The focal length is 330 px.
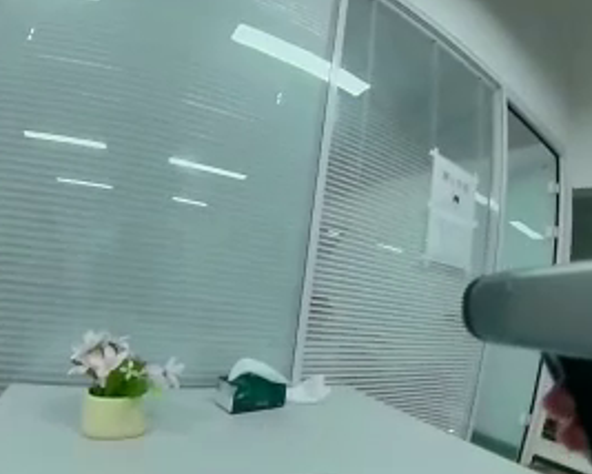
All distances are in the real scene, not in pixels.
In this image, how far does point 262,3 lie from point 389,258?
963mm

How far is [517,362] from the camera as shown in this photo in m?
1.646

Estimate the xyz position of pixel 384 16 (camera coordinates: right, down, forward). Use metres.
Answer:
(0.357, -0.917, 1.282)

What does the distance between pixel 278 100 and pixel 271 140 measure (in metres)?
0.135

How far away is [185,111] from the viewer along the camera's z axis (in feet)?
2.906

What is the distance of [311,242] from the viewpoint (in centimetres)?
102.0

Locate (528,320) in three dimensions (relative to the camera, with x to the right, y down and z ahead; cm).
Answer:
(7.0, 2.2, 8.6)

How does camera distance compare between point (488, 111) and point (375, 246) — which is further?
point (488, 111)

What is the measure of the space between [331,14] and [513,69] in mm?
1270

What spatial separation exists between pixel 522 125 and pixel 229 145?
180.0 cm

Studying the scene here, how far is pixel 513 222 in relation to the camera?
1.651 metres

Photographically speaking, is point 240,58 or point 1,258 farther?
point 240,58

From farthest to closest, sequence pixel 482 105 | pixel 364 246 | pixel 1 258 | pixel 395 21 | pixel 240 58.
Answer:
pixel 482 105 → pixel 395 21 → pixel 364 246 → pixel 240 58 → pixel 1 258

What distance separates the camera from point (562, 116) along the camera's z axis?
79.33 inches

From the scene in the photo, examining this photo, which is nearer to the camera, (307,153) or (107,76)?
(107,76)

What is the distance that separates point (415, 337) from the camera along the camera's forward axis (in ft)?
3.985

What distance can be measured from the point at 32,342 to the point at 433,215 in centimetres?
139.0

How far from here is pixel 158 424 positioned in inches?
21.98

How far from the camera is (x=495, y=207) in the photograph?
1.530 meters

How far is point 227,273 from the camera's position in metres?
0.905

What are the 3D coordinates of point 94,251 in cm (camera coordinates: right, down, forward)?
(-49.2, 2.1, 74.9)

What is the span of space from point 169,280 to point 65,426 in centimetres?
43.4

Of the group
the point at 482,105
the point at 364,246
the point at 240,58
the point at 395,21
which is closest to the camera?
the point at 240,58
